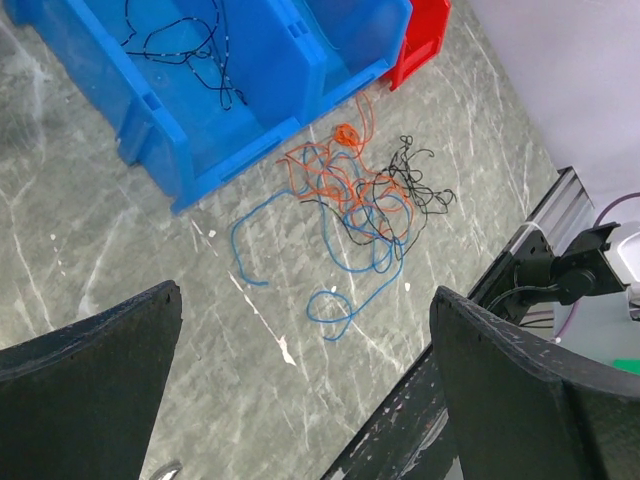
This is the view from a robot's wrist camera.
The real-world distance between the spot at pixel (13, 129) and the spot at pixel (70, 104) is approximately 5 centimeters.
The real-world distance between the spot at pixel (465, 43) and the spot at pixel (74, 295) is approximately 64 centimeters.
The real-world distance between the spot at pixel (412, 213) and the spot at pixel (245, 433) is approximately 32 centimeters.
